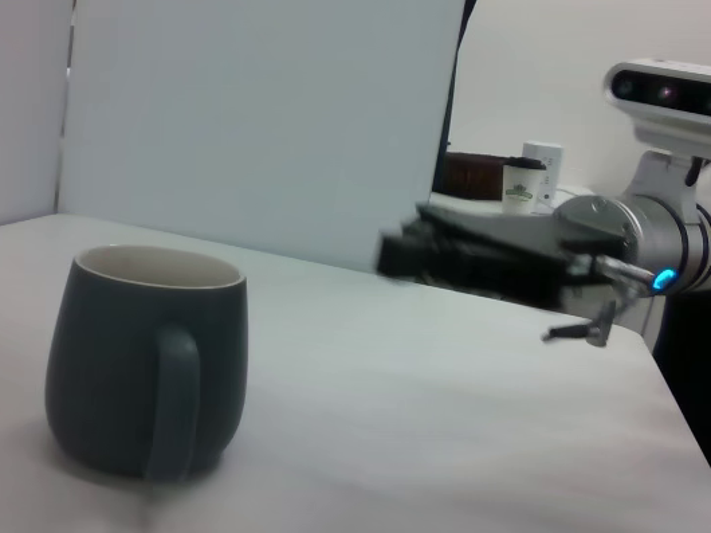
- the cup at (145, 375) breadth: 3.9 inches
